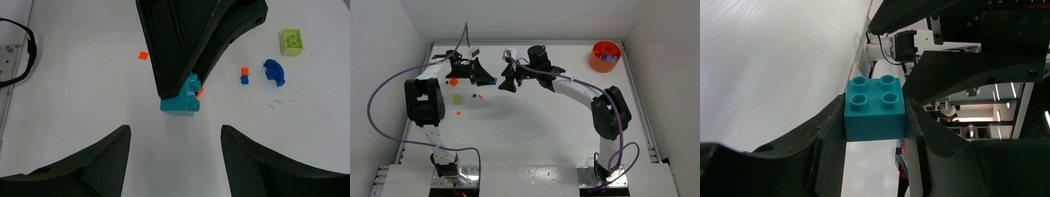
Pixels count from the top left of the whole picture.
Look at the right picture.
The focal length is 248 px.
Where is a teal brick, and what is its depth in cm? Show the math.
Pixel: (874, 106)
Edges: (872, 78), (876, 140)
Apparent size = √((876 − 872)² + (140 − 78)²) = 62 px
Actual size ≈ 3.5 cm
Distance = focal length × actual size ÷ apparent size = 248 × 3.5 ÷ 62 = 14.0 cm
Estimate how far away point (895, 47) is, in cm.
69.0
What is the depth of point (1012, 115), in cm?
384.1
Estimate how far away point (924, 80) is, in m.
0.203
